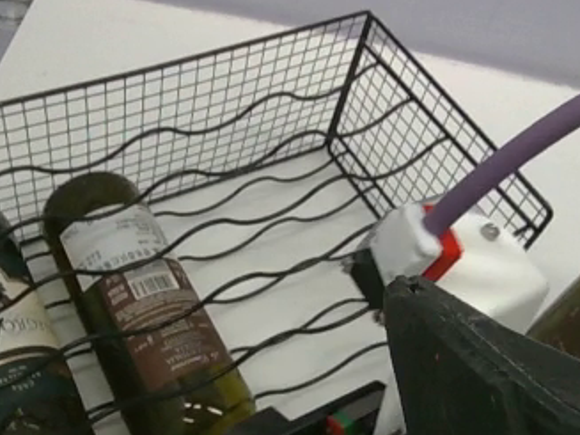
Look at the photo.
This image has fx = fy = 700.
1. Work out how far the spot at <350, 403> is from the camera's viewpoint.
about 22.6cm
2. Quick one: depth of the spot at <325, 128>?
about 64.1cm
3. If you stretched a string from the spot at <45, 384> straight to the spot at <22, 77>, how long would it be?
about 34.1cm
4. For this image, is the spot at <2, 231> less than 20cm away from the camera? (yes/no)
no
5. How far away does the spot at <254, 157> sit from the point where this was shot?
about 60.2cm
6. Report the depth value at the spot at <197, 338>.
about 40.0cm
